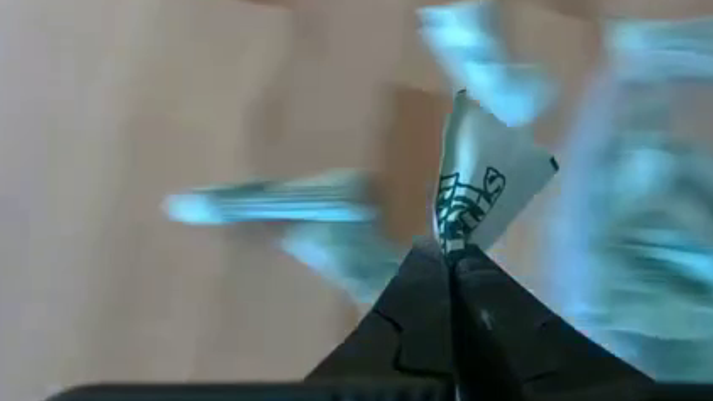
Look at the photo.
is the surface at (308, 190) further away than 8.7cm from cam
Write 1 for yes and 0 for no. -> 1
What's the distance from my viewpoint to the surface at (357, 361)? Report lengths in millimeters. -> 63mm
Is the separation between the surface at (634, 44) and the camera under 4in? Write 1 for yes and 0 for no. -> 0
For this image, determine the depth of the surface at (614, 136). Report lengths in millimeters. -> 209mm
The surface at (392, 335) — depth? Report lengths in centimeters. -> 7cm
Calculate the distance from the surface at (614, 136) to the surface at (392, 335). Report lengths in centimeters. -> 18cm
